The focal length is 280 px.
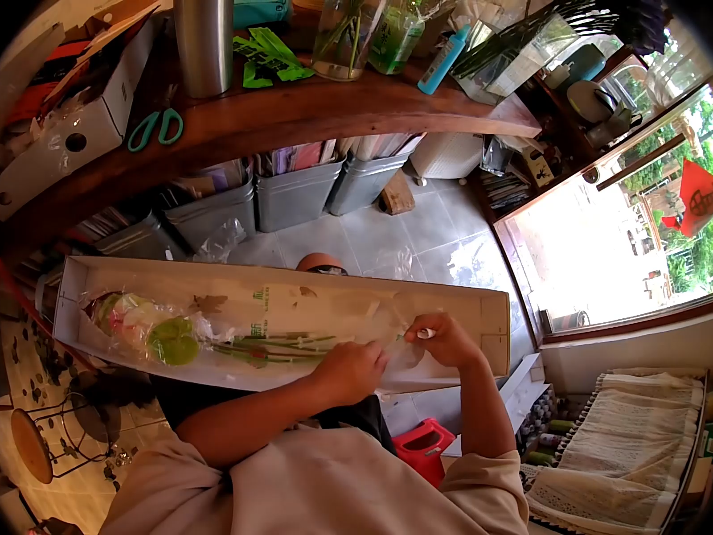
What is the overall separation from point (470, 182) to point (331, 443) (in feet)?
5.157

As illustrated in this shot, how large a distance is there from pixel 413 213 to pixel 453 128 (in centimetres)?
77.6

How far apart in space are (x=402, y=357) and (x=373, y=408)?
0.129m

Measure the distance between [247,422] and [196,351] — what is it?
16.0cm

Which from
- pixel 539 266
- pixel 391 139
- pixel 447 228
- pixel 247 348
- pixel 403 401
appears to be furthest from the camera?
pixel 539 266

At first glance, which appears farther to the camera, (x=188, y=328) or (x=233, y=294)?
(x=233, y=294)

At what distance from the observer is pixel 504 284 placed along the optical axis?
1.387 m

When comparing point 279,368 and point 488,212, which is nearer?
point 279,368

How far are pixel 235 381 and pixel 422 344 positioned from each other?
1.070 feet

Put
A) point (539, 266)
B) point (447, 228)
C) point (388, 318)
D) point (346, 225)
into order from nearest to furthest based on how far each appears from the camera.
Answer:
point (388, 318) → point (346, 225) → point (447, 228) → point (539, 266)

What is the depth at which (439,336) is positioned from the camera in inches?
16.93

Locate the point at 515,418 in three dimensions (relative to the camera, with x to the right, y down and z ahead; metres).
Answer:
(0.783, 0.728, 1.026)

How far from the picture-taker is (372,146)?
0.788 metres

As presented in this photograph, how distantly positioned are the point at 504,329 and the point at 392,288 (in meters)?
0.260

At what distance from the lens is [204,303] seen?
1.558 ft

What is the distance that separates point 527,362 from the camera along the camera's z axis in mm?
1203

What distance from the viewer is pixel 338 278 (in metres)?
0.546

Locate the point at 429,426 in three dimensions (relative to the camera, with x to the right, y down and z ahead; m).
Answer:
(0.314, 0.674, 0.997)

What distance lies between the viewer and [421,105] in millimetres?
528

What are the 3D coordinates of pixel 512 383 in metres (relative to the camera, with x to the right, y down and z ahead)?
(0.766, 0.553, 1.093)

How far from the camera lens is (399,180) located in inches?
51.40

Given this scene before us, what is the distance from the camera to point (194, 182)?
615mm

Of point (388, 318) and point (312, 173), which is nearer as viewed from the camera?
point (388, 318)
